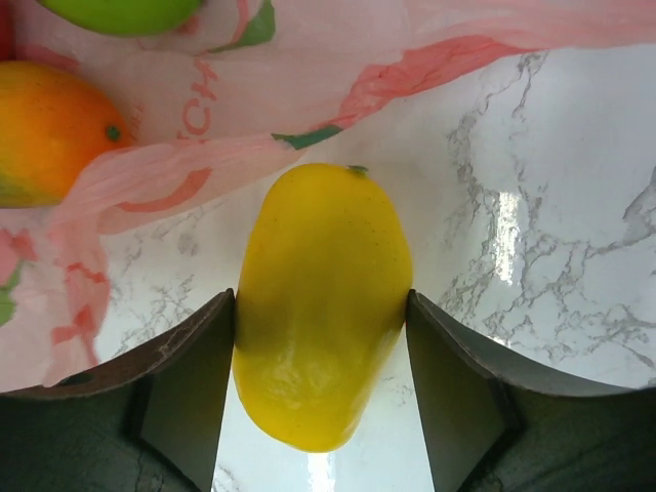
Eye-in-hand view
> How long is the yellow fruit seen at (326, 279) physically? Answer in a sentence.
I make the yellow fruit seen at (326, 279) about 97 mm.
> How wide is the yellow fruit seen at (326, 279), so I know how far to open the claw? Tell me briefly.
Around 58 mm, I'd say.
